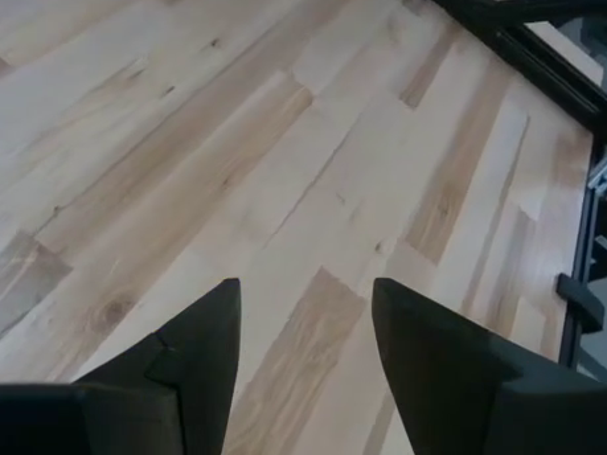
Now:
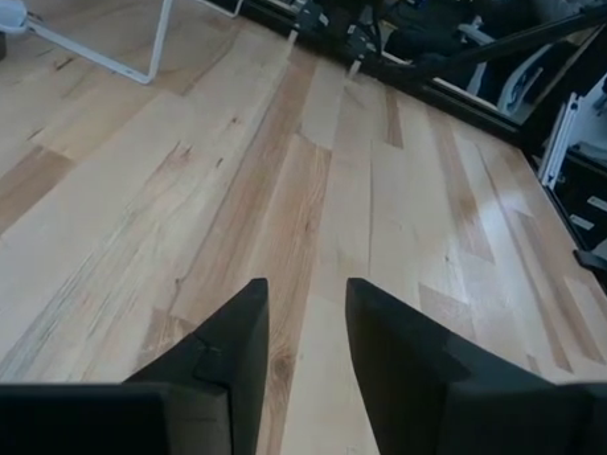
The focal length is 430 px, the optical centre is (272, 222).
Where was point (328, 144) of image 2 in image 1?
[317, 88]
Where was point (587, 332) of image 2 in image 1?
hidden
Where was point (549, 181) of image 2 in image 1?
[599, 184]
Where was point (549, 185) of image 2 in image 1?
[597, 189]
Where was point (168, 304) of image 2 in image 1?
[36, 229]
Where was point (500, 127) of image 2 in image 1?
[576, 103]
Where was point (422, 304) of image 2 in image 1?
[309, 289]
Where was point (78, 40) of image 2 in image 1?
out of view
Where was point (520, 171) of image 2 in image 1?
[569, 162]
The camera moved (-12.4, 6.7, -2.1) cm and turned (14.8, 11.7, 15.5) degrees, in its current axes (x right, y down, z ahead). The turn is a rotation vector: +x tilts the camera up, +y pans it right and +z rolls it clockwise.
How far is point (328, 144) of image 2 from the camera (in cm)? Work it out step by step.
In image 1: (317, 88)
Lens distortion: small
Corrected for the turn = (317, 88) rotated by (-14.8, -11.7, -15.5) degrees = (208, 207)
Parallax in x = 208 - 328 = -120 px
Pixels from centre = 208 - 272 = -64 px
Depth = (focal length × move right - pixels from centre × move ahead) / parallax = (430 × (-12.4) - (-64) × (-2.1)) / (-120) = (-5332 - 134.4) / (-120) = -5466.4 / (-120) = 45.6 cm
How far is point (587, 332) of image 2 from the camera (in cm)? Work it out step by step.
In image 1: hidden, so can't triangulate
Depth ≈ 37.8 cm
